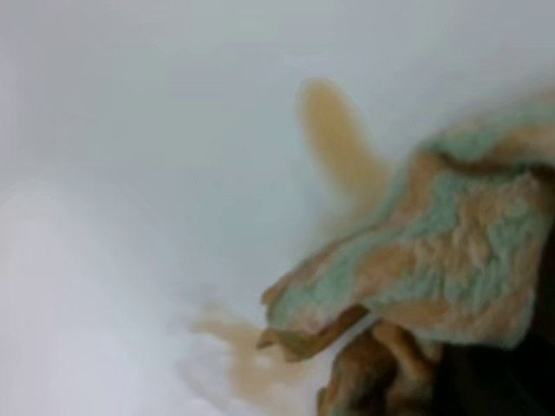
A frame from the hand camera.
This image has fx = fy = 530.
**How far does the surface at (439, 108) lie from the point of view of this shot? I need it in inches.**
5.0

**Would you say the surface at (104, 191) is behind the surface at (421, 138), depth-wise, from the camera's view?**
Yes

**Okay, the surface at (243, 61) versus the surface at (248, 380): which one's closer to the camera?**
surface at (243, 61)

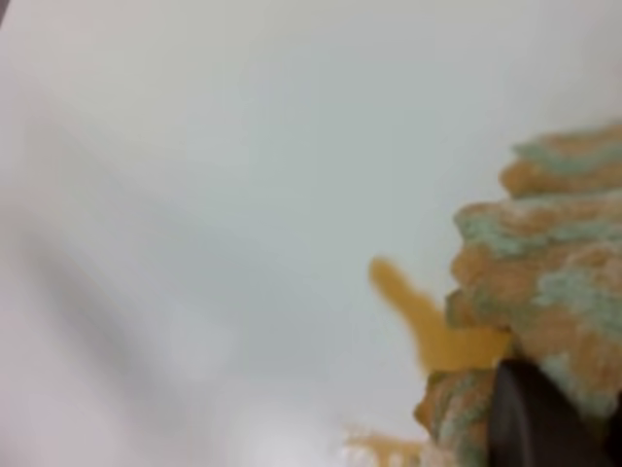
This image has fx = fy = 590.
**How far does the surface at (121, 217) lie from the point of view of this shot? I need it in inches.**
11.2

**Would you say the surface at (611, 53) is behind the surface at (446, 199), depth-wise, from the camera's view?**
No

**Okay, the surface at (339, 92) versus the surface at (197, 201): which one's closer to the camera?**
surface at (339, 92)

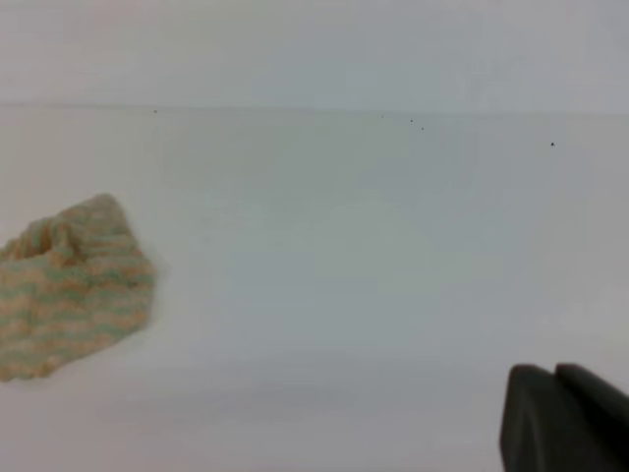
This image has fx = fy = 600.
**How far does the surface at (144, 293) lie from the point of view of this shot? I need it in inches.**
14.6

**Would you say the surface at (315, 46) is behind the surface at (180, 394), depth-wise, from the camera's view?**
Yes

**Okay, the surface at (36, 160) versus the surface at (302, 388): which one's closer to the camera?**
surface at (302, 388)

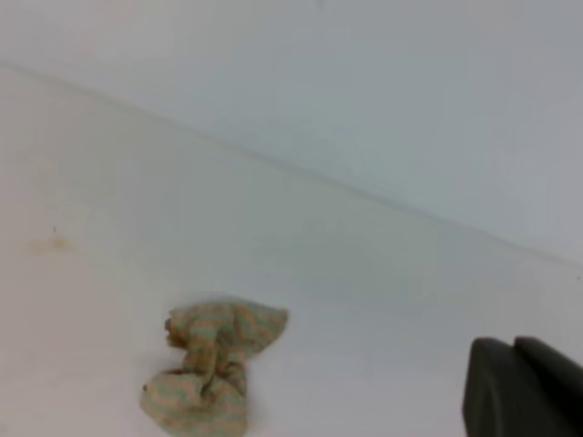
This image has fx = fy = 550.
**How far does the surface at (79, 278) lie from the point of view of this shot? I need it in inches.**
19.3

**Would you say the surface at (350, 364) is behind the surface at (157, 151), depth-wise, from the camera's view?**
No

